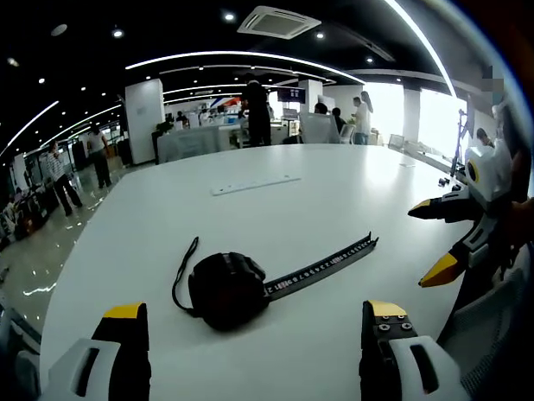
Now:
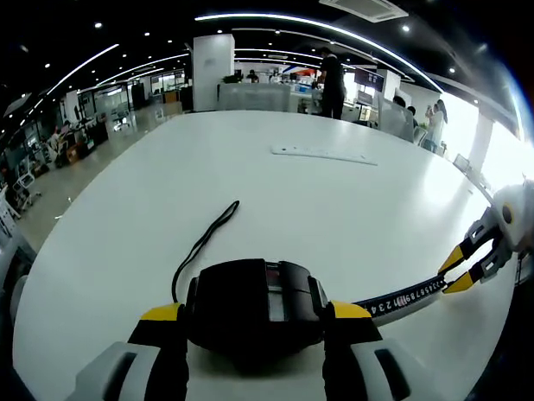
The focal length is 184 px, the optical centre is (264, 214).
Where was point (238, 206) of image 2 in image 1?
[198, 241]
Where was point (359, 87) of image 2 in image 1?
[283, 105]
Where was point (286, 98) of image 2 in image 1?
[216, 137]
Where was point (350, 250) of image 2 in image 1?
[283, 247]
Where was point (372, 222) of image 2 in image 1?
[298, 224]
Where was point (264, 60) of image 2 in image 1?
[192, 98]
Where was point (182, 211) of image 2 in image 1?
[161, 253]
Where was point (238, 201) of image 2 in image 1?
[197, 237]
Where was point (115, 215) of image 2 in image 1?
[109, 269]
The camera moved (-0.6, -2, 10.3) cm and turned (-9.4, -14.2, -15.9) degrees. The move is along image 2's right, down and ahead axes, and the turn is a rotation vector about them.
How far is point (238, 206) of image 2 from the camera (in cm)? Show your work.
In image 1: (198, 241)
Lens distortion: small
Without the rotation = (198, 241) rotated by (9.4, 14.2, 15.9) degrees = (245, 198)
Disparity in y = 198 - 206 = -8 px, too small to triangulate
Depth by eye ≈ 24.9 cm
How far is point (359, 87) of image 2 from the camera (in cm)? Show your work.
In image 1: (283, 105)
Lens distortion: too large to triangulate
Depth by eye ≈ 340.3 cm
